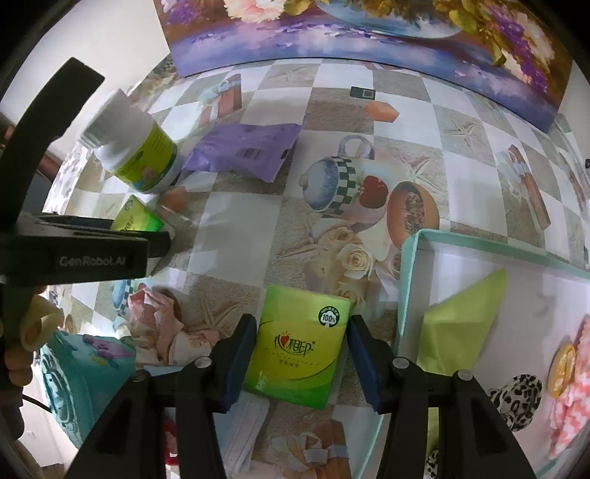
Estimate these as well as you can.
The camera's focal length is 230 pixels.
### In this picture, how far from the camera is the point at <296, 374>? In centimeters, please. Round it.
About 11 centimeters.

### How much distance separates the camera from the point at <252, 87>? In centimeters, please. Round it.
I'd say 20 centimeters.

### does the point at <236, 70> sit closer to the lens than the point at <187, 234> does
no

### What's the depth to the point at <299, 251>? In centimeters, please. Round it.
I'd say 15 centimeters.

